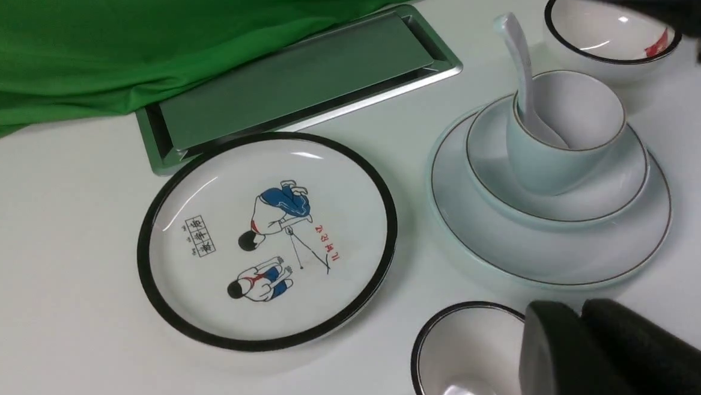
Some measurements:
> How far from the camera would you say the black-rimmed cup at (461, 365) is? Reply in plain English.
From the viewpoint of this photo, the black-rimmed cup at (461, 365) is 32.5 cm away.
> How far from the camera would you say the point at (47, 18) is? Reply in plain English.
From the viewpoint of this photo, the point at (47, 18) is 45.4 cm away.
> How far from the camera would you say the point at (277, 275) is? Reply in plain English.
From the viewpoint of this photo, the point at (277, 275) is 40.2 cm away.
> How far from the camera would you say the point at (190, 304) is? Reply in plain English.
From the viewpoint of this photo, the point at (190, 304) is 38.7 cm away.
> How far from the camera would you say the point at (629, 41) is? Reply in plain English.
From the viewpoint of this photo, the point at (629, 41) is 50.5 cm away.
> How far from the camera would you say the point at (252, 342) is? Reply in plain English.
From the viewpoint of this photo, the point at (252, 342) is 35.6 cm away.
